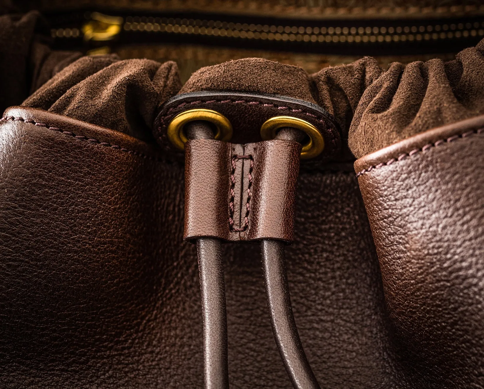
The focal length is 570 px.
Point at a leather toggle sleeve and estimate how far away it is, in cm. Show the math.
Location: (240, 189)
Edges: (185, 195), (295, 183)
Span in pixels = √((295 - 185)² + (195 - 183)²) = 111 px
True span ≈ 2.5 cm
Depth = focal length × true span / span in pixels = 570 × 2.5 / 111 = 12.8 cm
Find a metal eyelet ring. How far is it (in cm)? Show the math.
Location: (198, 115)
Edges: (167, 129), (230, 122)
Span in pixels = √((230 - 167)² + (129 - 122)²) = 63 px
True span ≈ 1.5 cm
Depth = focal length × true span / span in pixels = 570 × 1.5 / 63 = 13.6 cm
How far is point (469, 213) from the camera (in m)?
0.11
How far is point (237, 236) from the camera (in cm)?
13.0
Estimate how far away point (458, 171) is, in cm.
11.2
